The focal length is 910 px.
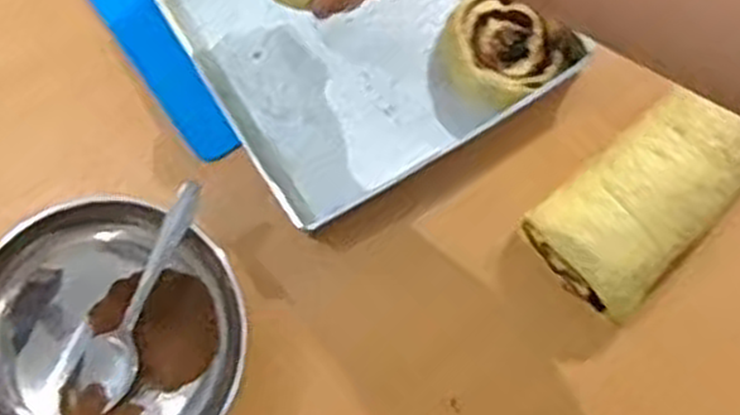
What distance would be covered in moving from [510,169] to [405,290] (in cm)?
10.7

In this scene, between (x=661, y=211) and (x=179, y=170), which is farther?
(x=179, y=170)

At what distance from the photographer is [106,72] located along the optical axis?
63.1 cm

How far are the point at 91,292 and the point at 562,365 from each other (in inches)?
12.20

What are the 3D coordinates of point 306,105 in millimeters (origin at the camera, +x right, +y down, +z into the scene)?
(-44, -70, 620)

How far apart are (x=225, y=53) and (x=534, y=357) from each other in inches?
11.56

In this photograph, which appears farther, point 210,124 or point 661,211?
point 210,124

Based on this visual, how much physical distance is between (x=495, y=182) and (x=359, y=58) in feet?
0.416

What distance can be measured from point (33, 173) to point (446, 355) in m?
0.305

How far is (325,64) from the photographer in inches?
24.63

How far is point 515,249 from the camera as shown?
0.595 m

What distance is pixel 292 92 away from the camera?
62.3 centimetres

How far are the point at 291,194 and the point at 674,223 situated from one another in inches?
9.63

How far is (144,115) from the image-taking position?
630mm

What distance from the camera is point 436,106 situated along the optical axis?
0.617 metres

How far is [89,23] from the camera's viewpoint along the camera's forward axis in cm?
63.0

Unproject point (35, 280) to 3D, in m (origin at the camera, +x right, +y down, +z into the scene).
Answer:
(-0.193, 0.042, 0.525)

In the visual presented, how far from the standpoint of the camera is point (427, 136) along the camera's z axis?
61.6 centimetres

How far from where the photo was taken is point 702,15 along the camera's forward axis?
388 millimetres

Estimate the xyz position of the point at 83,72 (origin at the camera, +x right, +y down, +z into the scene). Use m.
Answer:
(-0.198, -0.094, 0.629)

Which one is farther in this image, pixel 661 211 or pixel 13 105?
pixel 13 105
